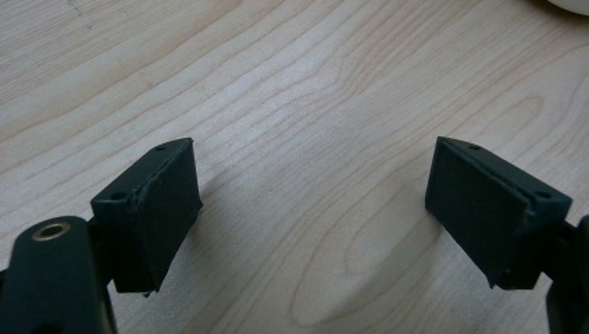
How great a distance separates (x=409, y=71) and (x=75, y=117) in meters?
0.137

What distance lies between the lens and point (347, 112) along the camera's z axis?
0.121 meters

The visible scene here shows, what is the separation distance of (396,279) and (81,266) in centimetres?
8.5

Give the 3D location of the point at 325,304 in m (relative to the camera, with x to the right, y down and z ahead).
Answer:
(0.010, 0.042, 0.093)

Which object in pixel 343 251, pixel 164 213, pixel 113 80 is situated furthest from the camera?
pixel 113 80

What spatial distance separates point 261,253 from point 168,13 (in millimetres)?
119

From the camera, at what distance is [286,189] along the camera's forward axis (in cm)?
10.8

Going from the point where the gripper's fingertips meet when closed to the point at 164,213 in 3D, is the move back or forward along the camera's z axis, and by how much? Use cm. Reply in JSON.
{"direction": "back", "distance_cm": 3.6}

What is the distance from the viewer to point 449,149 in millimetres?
82

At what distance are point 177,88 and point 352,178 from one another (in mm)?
79

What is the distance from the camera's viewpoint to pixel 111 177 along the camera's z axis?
0.351ft

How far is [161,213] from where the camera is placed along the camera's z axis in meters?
0.070

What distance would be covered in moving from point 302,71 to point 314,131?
30 mm

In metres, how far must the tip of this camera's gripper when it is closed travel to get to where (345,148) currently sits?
0.016

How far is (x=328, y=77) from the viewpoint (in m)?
0.128

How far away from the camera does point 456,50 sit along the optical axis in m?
0.136

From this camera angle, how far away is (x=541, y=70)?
0.132 m

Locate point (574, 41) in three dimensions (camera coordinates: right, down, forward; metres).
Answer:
(0.130, -0.059, 0.140)

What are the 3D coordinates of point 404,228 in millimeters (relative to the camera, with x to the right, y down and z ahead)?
(38, 21, 103)

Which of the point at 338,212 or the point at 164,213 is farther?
the point at 338,212

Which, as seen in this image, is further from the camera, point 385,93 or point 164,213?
point 385,93

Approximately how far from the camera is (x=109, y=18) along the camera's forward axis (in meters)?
0.138

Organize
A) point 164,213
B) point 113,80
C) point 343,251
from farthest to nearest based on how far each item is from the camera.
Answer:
point 113,80
point 343,251
point 164,213

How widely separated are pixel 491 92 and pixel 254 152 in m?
0.103

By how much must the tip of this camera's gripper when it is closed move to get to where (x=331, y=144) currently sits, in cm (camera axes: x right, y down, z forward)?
(0.9, -0.4, 0.8)

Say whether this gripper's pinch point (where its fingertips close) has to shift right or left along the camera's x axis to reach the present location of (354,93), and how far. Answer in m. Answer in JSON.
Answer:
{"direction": "right", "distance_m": 0.020}
